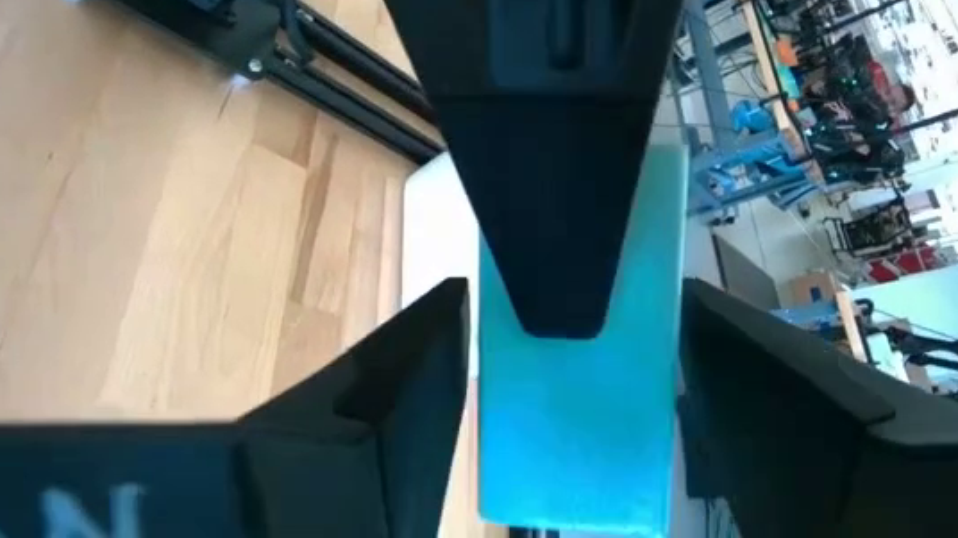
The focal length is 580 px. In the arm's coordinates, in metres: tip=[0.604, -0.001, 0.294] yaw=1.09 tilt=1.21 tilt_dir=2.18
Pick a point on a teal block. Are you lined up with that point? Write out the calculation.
Teal block: at (574, 395)
Where the gripper would land if lowered straight down: (28, 495)
Error right in the image ~ -0.003 m
Error up in the image ~ -0.018 m (measured in the arm's xy plane; from this camera angle, the point appears above the landing spot)
Image right, in the arm's axes = (cos(yaw), sin(yaw)) = (cos(1.09), sin(1.09)) = (0.462, 0.887)
Image up, in the arm's axes = (-sin(yaw), cos(yaw)) = (-0.887, 0.462)
Move = error right * image right + error up * image up = -0.003 * (0.462, 0.887) + (-0.018) * (-0.887, 0.462) = (0.015, -0.011) m
Target = tip + move = (0.604, -0.001) + (0.015, -0.011) = (0.619, -0.012) m
Distance to move = sqrt(0.015**2 + (-0.011)**2) = 0.019 m
Lined up (within 0.02 m)? 0.019 < 0.02, so yes
